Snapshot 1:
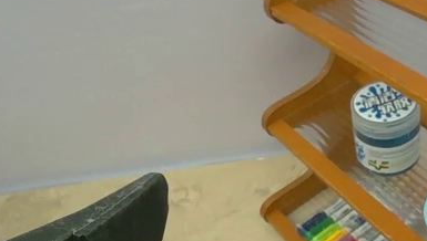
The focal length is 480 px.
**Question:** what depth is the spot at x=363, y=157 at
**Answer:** Approx. 45.4 cm

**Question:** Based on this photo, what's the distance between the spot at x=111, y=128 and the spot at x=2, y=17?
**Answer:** Approx. 20.4 cm

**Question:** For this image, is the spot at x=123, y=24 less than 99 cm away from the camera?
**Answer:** Yes

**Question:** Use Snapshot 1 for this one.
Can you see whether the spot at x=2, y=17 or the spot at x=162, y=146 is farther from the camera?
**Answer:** The spot at x=162, y=146

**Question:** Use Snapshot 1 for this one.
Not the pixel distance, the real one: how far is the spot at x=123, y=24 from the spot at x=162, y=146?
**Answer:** Approx. 21.2 cm

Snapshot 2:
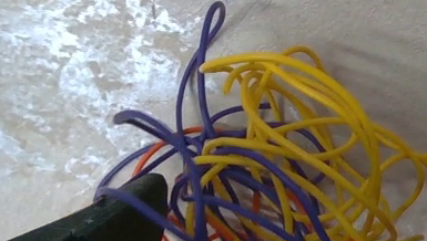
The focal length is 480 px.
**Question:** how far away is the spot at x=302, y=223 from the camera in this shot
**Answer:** Approx. 15.5 cm

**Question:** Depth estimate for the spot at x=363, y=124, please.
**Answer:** Approx. 14.0 cm

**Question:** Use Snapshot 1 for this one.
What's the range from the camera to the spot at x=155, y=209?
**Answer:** Approx. 14.4 cm

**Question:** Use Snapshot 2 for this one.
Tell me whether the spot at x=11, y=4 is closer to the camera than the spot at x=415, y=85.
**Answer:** No

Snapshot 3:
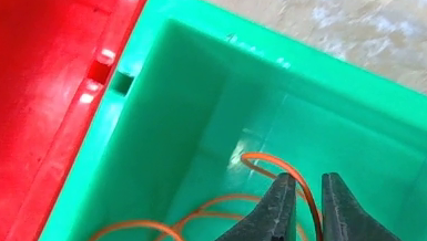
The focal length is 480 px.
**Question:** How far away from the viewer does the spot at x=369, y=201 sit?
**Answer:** Approx. 20.9 cm

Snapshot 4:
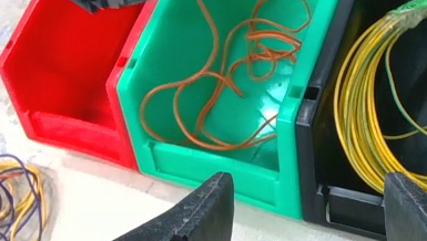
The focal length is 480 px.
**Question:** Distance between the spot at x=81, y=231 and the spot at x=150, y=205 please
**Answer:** Approx. 6.1 cm

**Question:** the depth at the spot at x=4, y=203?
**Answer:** Approx. 42.8 cm

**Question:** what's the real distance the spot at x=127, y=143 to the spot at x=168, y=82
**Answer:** Approx. 4.7 cm

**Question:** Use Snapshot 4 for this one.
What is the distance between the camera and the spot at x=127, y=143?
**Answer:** Approx. 32.7 cm

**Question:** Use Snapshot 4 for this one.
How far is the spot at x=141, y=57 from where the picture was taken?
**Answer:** Approx. 30.5 cm

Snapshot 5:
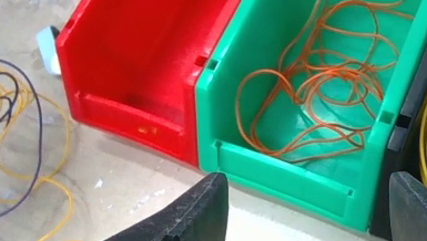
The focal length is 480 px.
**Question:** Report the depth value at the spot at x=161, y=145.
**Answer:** Approx. 35.2 cm

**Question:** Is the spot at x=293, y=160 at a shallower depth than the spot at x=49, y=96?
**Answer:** Yes

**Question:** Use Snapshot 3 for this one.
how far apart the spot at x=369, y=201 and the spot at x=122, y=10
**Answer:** Approx. 13.0 cm

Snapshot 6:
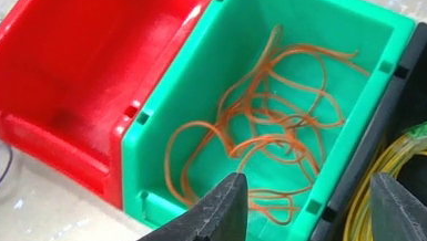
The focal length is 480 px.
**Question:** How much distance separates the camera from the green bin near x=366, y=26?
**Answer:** Approx. 28.1 cm

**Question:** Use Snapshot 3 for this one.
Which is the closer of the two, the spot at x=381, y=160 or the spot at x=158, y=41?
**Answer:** The spot at x=158, y=41

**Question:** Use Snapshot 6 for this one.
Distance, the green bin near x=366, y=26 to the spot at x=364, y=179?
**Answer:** Approx. 9.5 cm

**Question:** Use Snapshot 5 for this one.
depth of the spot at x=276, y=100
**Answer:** Approx. 36.0 cm

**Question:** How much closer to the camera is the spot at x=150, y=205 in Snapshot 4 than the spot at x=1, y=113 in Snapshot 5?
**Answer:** 7.6 cm

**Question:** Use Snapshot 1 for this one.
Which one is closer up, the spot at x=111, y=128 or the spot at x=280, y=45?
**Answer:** The spot at x=280, y=45

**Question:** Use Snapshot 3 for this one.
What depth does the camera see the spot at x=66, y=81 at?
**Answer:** Approx. 25.9 cm

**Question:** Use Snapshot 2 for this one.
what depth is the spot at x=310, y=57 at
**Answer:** Approx. 15.4 cm

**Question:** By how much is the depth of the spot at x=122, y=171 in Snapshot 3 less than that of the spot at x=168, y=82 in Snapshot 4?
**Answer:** 15.1 cm

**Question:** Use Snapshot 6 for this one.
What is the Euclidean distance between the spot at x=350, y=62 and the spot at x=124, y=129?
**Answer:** Approx. 15.4 cm

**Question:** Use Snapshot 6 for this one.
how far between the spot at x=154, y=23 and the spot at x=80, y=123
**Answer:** Approx. 9.8 cm

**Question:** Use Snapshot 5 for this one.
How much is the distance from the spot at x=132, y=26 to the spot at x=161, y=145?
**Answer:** Approx. 11.0 cm

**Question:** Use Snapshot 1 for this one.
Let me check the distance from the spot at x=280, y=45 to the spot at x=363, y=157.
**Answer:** Approx. 21.9 cm

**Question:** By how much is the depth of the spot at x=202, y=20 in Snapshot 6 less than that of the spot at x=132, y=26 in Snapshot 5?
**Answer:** 10.2 cm

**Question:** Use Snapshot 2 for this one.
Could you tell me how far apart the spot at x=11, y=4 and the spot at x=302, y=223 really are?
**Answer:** Approx. 12.0 cm

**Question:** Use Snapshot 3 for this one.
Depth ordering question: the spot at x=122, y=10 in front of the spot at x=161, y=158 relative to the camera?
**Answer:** Yes

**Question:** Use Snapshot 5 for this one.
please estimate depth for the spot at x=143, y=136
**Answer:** Approx. 36.0 cm

